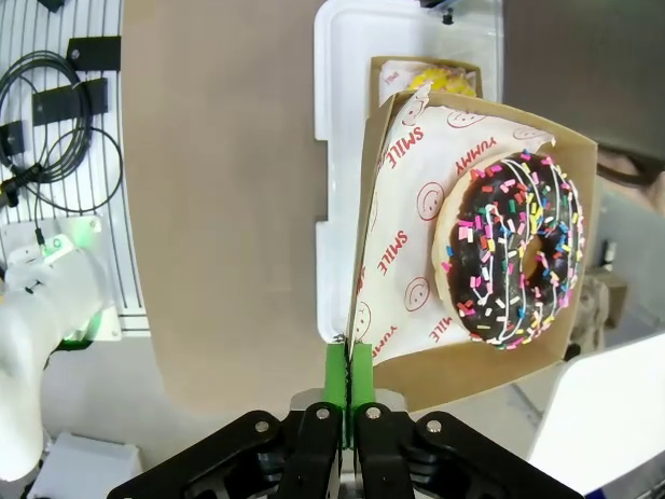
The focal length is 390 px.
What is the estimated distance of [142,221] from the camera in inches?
18.28

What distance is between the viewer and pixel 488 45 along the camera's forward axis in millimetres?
439

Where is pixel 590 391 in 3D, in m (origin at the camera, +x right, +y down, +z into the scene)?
(0.597, 0.325, 0.724)

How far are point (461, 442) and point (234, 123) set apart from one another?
43.7cm

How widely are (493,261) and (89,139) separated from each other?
2.087 feet

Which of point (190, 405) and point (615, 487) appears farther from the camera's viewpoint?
point (615, 487)

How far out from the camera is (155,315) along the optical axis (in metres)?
0.505

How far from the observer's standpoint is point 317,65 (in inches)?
16.32

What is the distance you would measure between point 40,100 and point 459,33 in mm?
657

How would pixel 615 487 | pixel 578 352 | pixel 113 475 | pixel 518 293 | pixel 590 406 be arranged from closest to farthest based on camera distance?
pixel 518 293, pixel 590 406, pixel 578 352, pixel 113 475, pixel 615 487

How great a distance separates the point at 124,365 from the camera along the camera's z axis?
1.474 meters

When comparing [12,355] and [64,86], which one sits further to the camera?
[64,86]

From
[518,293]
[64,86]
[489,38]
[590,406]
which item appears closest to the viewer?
[518,293]

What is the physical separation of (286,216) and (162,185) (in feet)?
0.534

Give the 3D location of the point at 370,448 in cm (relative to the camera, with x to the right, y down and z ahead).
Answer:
(0.9, 4.8, 8.6)

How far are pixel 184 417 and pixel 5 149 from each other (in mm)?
1445

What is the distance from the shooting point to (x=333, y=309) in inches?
20.34

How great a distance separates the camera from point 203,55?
16.29 inches

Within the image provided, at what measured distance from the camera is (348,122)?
452mm

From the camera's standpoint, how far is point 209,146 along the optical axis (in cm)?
44.9

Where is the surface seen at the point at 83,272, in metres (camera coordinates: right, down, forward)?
(-0.414, 0.036, 0.560)

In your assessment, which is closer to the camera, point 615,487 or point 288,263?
point 288,263

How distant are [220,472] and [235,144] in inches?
16.66
